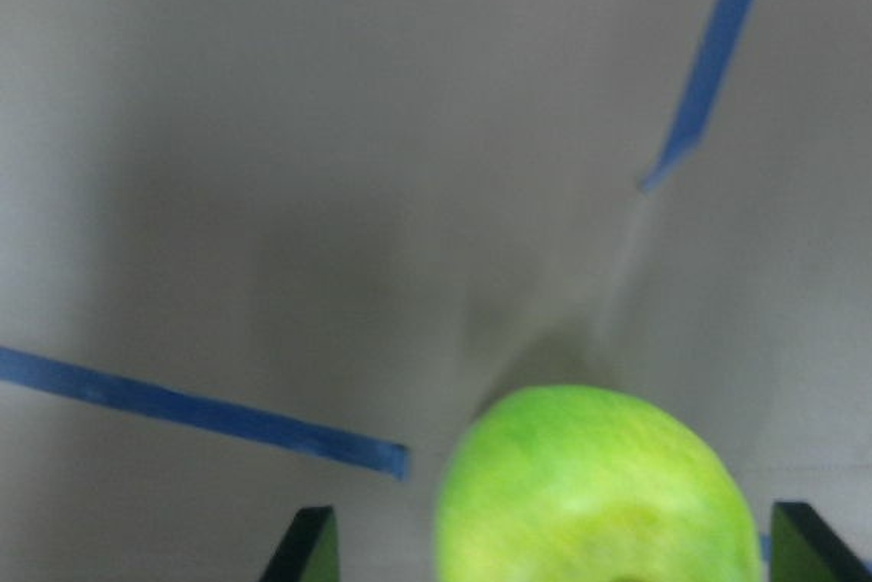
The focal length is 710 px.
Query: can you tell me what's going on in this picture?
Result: a bright green, apple-like fruit sits at the bottom of the view on a plain grey surface, between two dark gripper tips. strips of blue tape are stuck on the surface around it. the image is a bit blurry.
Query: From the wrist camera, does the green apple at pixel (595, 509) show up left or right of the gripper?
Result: That's right.
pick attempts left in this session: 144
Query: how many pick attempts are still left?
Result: there are 144 pick attempts left.
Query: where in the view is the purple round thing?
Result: the round thing is actually green, not purple, and it's at the bottom, right of centre.
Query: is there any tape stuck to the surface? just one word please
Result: yes
